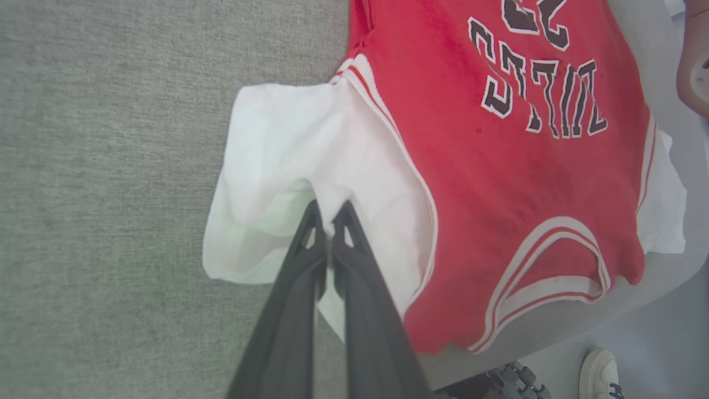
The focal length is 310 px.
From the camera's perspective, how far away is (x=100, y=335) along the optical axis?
0.379 feet

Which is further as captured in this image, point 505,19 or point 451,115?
point 505,19

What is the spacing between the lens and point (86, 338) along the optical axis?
11.4cm

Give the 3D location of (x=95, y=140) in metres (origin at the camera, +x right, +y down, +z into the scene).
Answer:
(-0.101, -0.023, 0.112)

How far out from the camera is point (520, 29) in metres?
0.22

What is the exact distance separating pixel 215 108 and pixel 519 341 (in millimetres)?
266

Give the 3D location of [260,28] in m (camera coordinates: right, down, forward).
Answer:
(-0.045, -0.082, 0.140)

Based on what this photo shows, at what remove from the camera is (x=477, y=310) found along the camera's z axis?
201 millimetres

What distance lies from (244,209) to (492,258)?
0.515 feet

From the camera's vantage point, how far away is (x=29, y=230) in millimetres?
104

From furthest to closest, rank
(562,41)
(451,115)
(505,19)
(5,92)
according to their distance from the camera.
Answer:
(562,41), (505,19), (451,115), (5,92)

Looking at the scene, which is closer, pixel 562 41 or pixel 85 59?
pixel 85 59

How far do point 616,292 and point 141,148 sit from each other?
401 mm

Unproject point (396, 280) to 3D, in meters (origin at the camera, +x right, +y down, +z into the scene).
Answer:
(0.022, 0.042, 0.165)

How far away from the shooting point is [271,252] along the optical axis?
13.6cm

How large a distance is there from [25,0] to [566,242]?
33.7cm

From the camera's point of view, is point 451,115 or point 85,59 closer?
point 85,59

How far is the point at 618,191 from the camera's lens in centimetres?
27.4

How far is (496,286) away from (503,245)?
2.7 cm

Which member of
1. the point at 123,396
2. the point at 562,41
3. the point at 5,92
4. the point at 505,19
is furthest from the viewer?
the point at 562,41

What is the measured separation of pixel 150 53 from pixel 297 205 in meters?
0.09

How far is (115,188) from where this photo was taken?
0.379ft

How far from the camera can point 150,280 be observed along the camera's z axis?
12.2 centimetres
